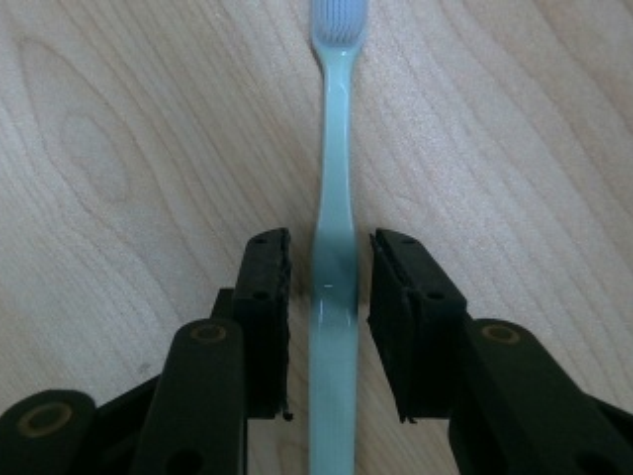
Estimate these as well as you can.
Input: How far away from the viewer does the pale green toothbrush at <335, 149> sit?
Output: about 10.3 cm
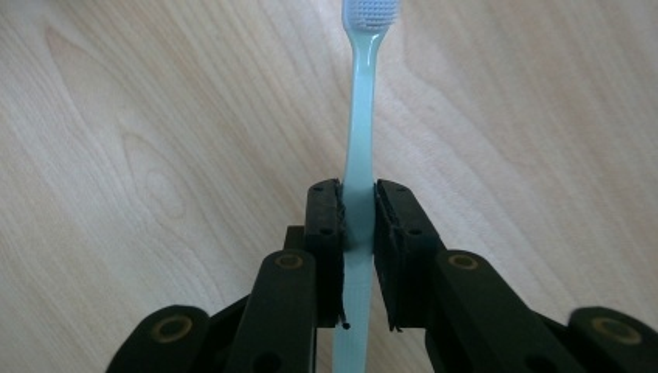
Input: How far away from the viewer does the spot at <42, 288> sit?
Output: about 15.6 cm
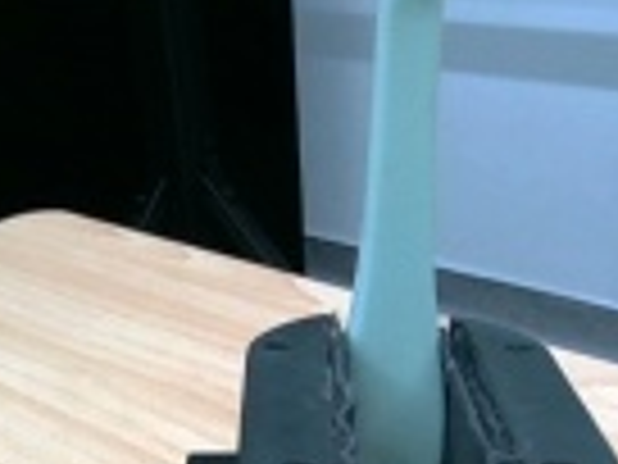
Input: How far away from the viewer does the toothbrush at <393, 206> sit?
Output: about 9.6 cm
